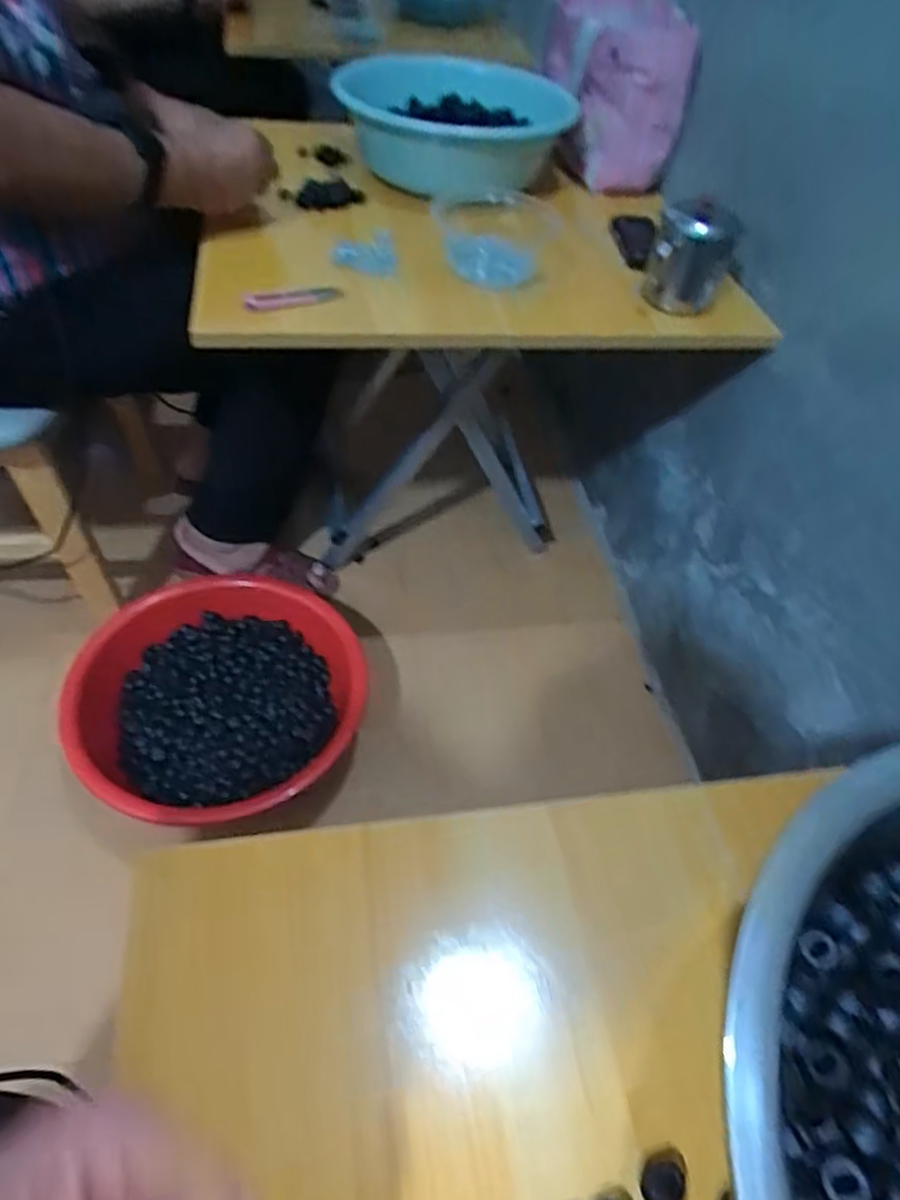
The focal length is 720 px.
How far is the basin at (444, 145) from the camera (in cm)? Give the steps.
Opposite edges: (330, 85), (578, 120)
Real size ≈ 32.4 cm
Size in pixels = sqrt((578 - 330)^2 + (120 - 85)^2) = 250 px
Depth = focal length * real size / size in pixels = 720 * 32.4 / 250 = 93.3 cm
